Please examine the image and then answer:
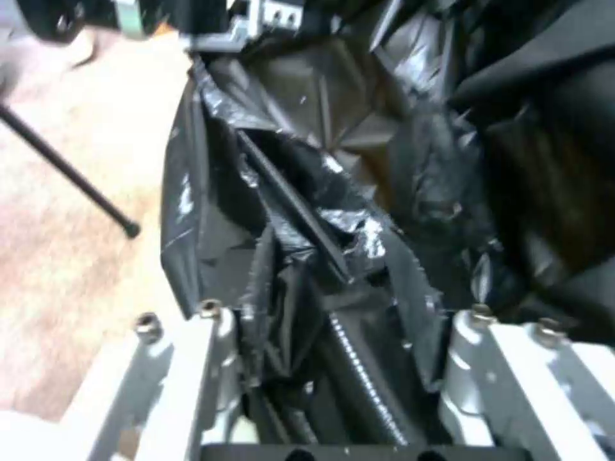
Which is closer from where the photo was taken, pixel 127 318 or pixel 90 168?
pixel 127 318

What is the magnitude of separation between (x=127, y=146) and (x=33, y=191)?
0.27 m

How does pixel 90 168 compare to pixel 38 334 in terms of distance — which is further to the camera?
pixel 90 168

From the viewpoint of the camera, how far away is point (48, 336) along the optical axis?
2.218 feet

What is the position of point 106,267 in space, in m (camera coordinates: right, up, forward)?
(-0.499, -0.067, 0.762)

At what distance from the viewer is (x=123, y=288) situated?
72.7cm

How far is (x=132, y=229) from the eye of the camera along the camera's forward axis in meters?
0.81

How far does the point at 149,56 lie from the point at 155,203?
734mm

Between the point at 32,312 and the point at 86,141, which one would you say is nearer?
the point at 32,312

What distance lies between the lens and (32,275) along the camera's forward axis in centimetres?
76.0

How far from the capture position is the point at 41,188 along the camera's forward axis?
91.3 centimetres

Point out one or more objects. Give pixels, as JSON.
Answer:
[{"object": "trash bag", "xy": [288, 212]}]

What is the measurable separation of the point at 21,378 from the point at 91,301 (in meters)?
0.16

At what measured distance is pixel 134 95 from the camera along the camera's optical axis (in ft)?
3.83

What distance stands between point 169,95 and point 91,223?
1.595 ft

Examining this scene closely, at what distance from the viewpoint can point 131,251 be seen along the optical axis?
78.1 centimetres

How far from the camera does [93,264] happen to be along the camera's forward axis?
0.77 meters

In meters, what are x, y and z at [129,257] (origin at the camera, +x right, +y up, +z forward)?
(-0.447, -0.050, 0.772)
